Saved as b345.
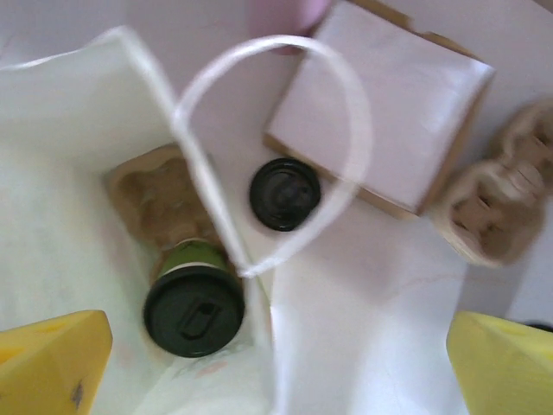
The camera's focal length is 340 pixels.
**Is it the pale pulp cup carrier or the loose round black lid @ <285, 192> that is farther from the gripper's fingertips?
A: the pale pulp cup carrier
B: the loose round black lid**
A

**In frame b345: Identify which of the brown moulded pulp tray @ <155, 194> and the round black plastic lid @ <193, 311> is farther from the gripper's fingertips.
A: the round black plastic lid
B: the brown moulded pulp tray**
B

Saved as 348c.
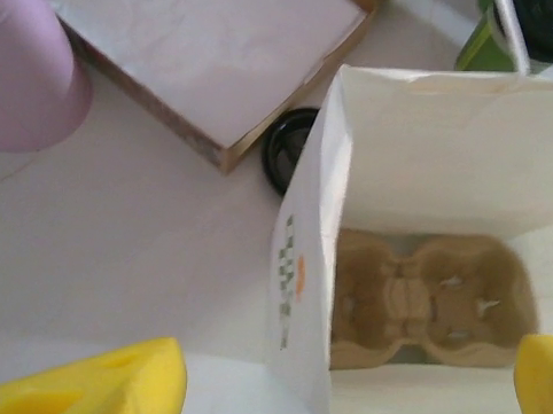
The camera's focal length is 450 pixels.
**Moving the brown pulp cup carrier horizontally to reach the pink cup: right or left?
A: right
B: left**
B

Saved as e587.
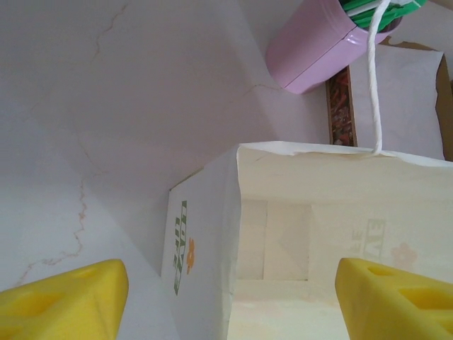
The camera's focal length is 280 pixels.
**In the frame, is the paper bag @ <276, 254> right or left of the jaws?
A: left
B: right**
B

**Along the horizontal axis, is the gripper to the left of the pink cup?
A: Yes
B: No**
A

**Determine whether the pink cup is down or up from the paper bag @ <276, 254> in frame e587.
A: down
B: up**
B

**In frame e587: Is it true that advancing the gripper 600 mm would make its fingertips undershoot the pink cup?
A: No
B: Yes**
A

